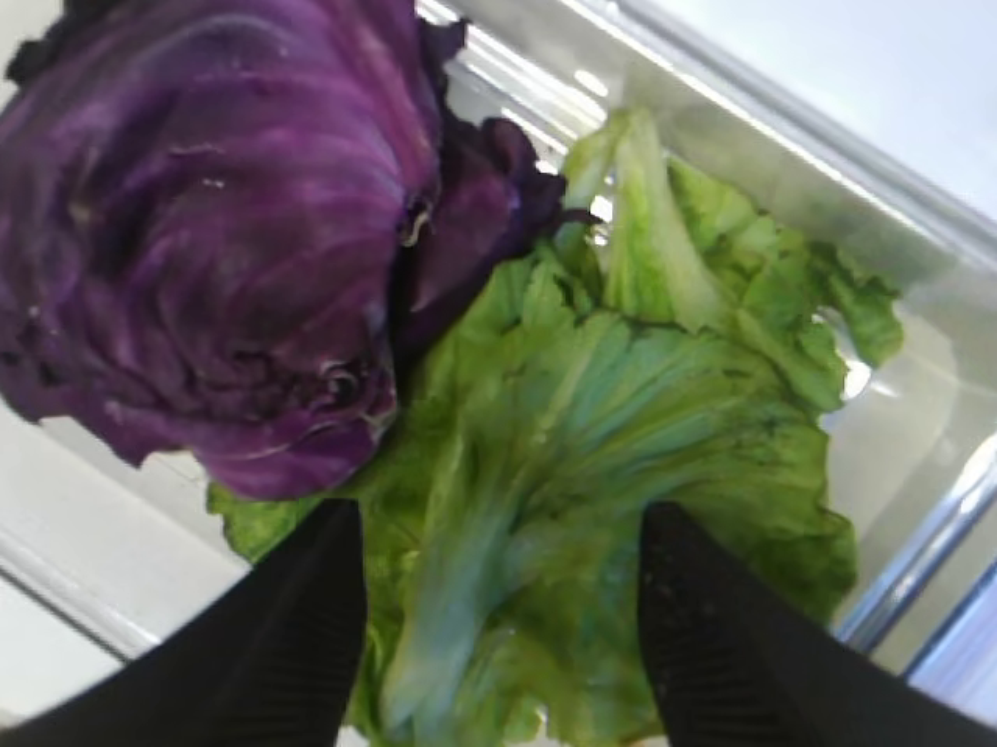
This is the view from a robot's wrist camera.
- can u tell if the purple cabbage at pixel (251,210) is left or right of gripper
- Left, I think.
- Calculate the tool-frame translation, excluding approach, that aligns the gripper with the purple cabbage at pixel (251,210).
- Go 0.044 m to the left and 0.048 m up.
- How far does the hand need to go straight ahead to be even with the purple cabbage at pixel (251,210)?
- About 0.035 m, forward only.
